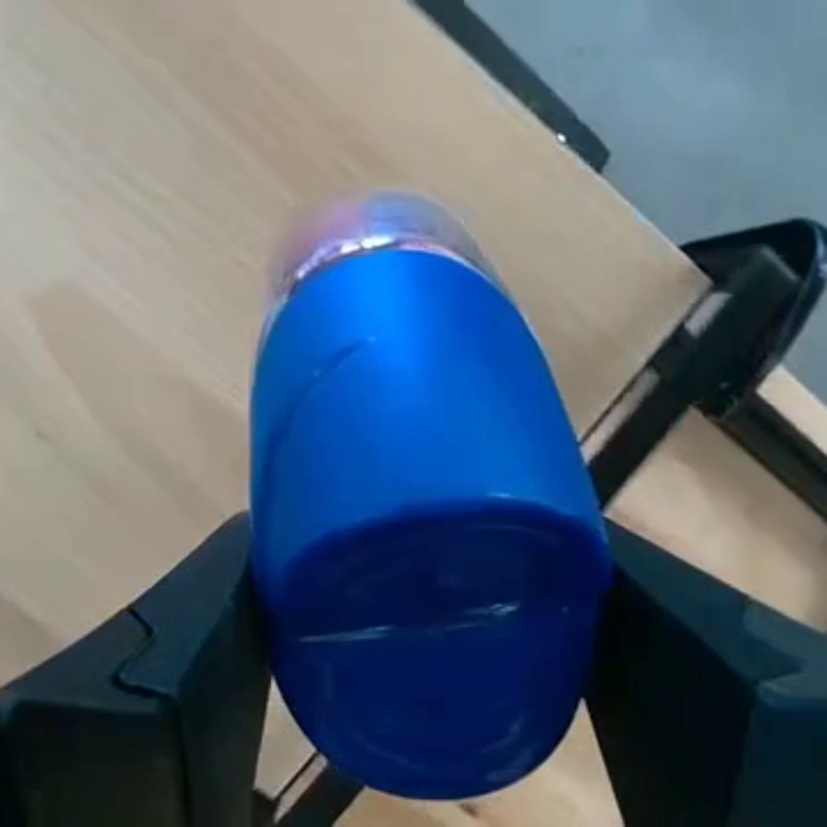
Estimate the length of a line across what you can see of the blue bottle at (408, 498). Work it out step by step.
True size ≈ 3.8 cm
Edges: (252, 530), (581, 464)
Size in the image = sqrt((581 - 252)^2 + (530 - 464)^2) = 336 px
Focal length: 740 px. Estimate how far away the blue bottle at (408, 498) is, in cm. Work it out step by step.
Distance = focal length * true size / size in the image = 740 * 3.8 / 336 = 8.4 cm
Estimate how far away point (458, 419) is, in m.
0.08
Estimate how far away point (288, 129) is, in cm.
19.9
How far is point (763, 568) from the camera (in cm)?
38.7
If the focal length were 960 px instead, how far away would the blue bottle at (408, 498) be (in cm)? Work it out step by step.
Distance = focal length * true size / size in the image = 960 * 3.8 / 336 = 10.9 cm
